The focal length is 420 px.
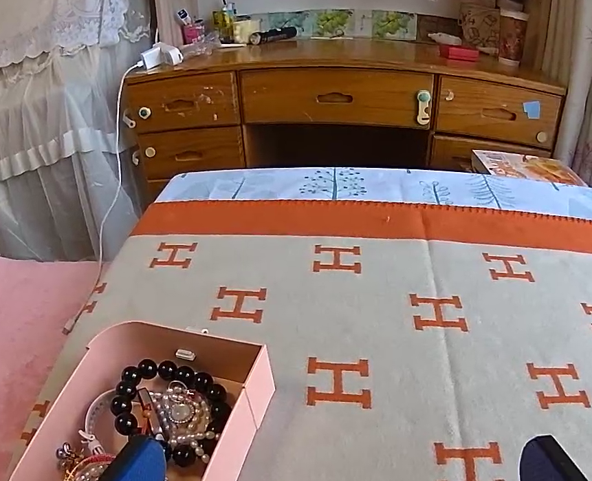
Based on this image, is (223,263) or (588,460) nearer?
(588,460)

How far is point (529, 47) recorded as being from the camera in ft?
3.455

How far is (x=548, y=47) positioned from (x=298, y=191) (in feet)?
3.139

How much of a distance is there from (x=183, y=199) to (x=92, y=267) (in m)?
0.247

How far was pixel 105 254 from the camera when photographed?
1.283m

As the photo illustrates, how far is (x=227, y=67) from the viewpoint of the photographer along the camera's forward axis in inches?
40.77

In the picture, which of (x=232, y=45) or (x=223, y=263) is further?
(x=232, y=45)

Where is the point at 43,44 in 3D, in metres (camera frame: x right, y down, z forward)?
(-0.795, -0.654, 1.062)

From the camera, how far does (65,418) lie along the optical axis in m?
0.246

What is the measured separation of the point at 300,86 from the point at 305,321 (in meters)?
0.832

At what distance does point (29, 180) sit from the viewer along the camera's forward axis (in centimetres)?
120.1

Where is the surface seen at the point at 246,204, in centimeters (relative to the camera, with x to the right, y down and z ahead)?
(-6.1, -4.5, 51.8)

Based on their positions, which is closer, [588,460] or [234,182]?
[588,460]

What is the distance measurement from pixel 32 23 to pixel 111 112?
479 mm

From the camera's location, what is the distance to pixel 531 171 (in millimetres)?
810

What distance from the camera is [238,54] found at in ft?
3.840

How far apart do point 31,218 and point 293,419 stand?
4.616 ft

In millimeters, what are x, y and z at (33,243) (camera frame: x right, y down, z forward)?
(-967, -35, 1349)

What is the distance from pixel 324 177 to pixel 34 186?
1114 millimetres

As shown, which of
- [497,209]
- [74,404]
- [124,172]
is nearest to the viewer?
[74,404]

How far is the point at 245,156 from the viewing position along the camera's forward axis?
1.174 m

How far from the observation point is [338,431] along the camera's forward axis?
25.8 cm

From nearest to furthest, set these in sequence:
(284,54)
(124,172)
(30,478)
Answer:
(30,478), (284,54), (124,172)
